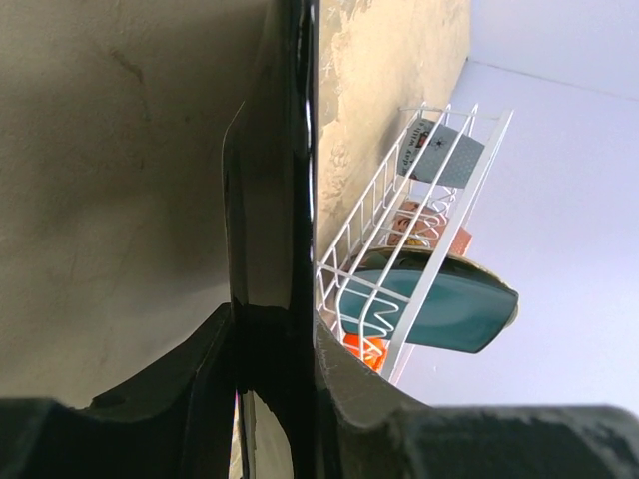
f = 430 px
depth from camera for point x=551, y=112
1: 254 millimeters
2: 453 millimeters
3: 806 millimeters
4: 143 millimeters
3
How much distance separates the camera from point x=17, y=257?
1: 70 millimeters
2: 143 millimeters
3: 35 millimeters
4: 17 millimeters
2
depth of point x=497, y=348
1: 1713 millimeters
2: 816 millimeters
2
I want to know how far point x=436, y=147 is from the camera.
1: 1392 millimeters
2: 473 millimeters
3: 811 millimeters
2
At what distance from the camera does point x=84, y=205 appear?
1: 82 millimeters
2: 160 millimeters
2
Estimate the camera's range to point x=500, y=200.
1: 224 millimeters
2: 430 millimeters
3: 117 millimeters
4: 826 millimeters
4
